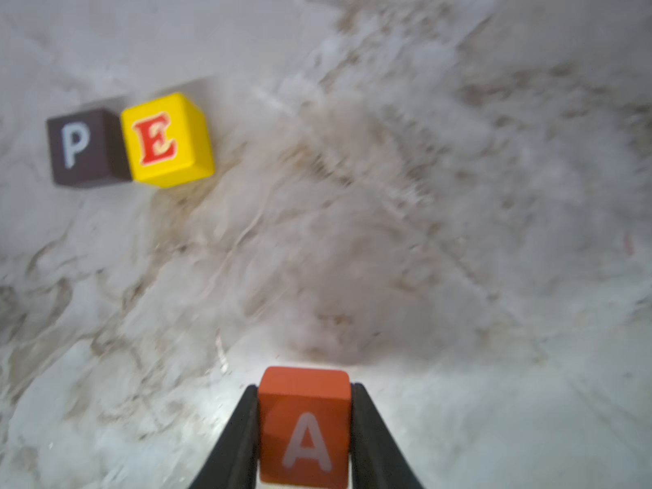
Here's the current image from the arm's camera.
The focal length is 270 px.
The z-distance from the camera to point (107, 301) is 0.133 m.
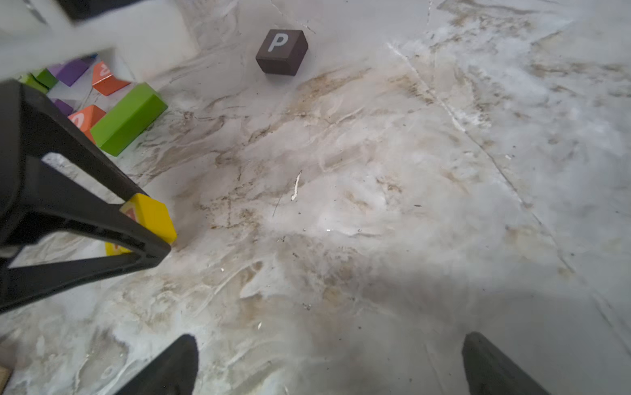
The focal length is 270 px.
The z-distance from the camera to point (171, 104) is 0.246 m.
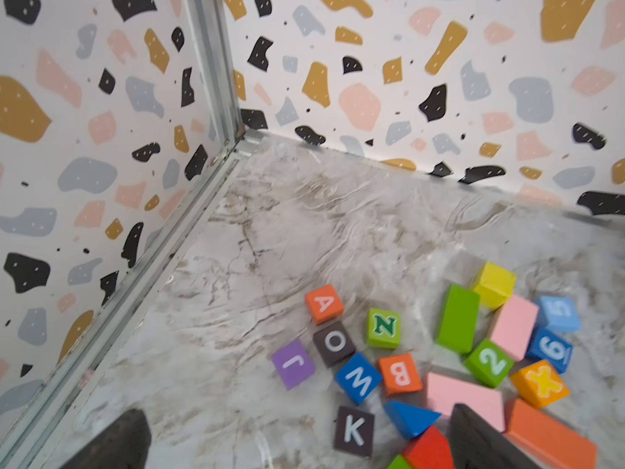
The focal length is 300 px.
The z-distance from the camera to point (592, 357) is 0.283 m.
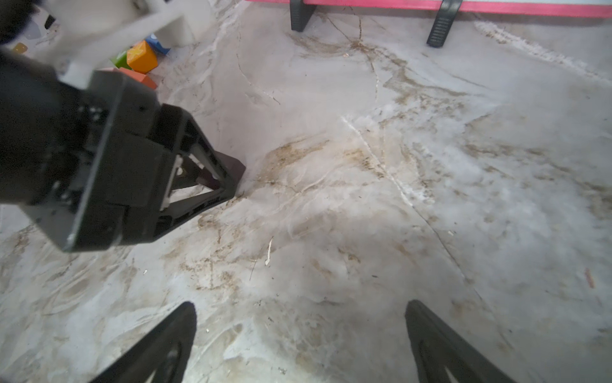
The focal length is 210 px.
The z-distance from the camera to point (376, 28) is 0.208 m.
